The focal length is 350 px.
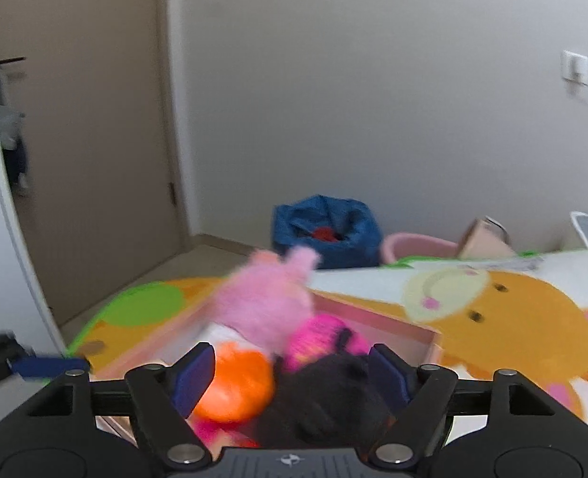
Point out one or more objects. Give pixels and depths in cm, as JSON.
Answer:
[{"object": "door", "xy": [91, 145], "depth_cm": 114.2}, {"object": "orange cup", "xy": [233, 389], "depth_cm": 18.8}, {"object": "box", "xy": [380, 325], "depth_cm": 27.9}, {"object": "pink tub", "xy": [420, 247], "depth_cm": 97.0}, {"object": "black plush", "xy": [323, 401], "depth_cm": 17.3}]

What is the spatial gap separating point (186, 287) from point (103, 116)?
1.059 meters

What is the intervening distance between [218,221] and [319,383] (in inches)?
59.36

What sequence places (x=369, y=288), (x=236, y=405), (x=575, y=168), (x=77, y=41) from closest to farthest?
(x=236, y=405) < (x=369, y=288) < (x=575, y=168) < (x=77, y=41)

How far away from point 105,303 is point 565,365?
150.3 cm

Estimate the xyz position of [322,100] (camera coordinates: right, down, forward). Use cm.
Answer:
(9.8, -47.7, 115.4)

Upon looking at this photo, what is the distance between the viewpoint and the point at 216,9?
1.193 m

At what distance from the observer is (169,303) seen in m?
0.417

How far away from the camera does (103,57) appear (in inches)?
42.11

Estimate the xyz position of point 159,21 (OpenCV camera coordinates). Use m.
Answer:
(-0.560, -0.936, 1.223)

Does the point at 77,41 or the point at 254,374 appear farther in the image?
the point at 77,41

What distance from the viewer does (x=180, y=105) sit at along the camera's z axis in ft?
4.733

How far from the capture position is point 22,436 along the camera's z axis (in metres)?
0.044

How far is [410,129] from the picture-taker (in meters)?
1.039

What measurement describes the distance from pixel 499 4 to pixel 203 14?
1.113 meters

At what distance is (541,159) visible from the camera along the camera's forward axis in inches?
33.18

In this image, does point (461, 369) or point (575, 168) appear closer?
point (461, 369)

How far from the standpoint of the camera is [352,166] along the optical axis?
1197mm
